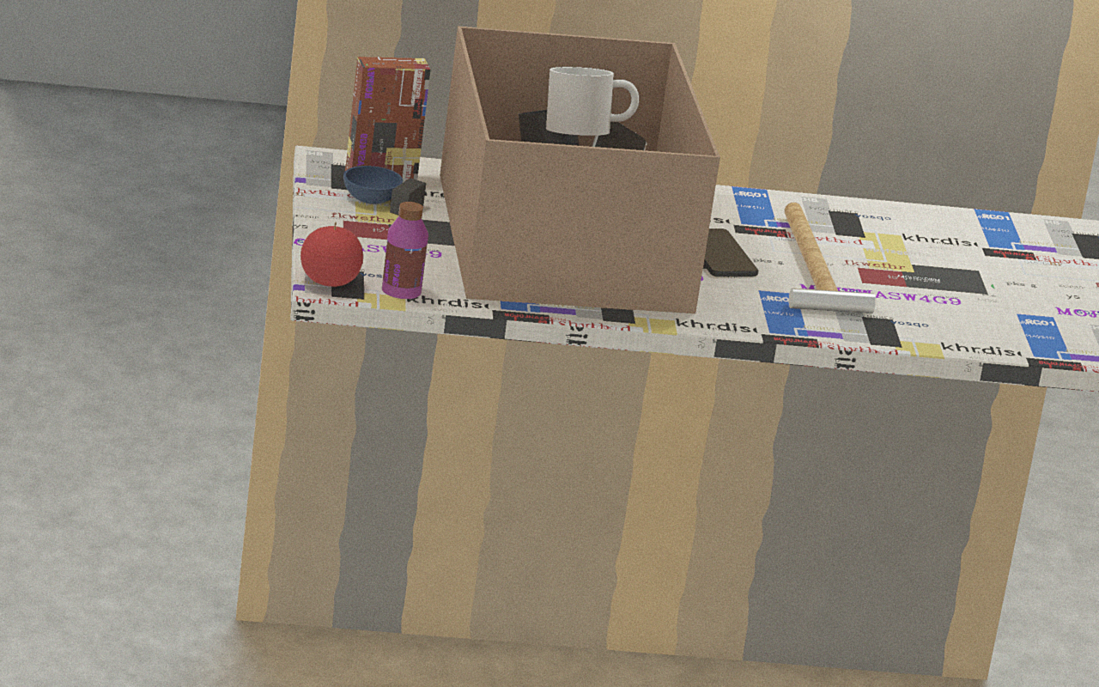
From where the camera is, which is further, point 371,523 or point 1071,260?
point 371,523

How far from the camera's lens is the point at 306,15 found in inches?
203.41

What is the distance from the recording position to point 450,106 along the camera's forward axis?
16.120 ft

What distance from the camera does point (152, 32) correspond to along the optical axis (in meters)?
7.429

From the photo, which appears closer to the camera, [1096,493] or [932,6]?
[932,6]

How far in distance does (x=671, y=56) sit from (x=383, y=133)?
408 mm

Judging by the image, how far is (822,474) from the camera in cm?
553.7

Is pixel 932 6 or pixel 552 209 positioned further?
pixel 932 6

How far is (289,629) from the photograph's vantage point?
558.6 cm

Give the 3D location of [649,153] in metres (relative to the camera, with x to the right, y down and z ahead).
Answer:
(0.126, -0.240, 4.565)

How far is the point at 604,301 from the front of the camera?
15.255 ft

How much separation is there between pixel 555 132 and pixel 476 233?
0.993 ft

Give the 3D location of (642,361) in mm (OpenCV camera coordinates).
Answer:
(140, 28, 5436)

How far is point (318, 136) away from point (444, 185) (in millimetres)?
387

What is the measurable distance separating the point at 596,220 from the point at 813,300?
32.4cm

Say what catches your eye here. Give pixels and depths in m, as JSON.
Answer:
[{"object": "hammer", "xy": [821, 274], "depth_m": 4.777}, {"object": "phone", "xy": [726, 256], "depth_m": 4.833}]

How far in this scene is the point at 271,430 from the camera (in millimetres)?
5451

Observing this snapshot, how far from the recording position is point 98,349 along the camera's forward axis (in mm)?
6381
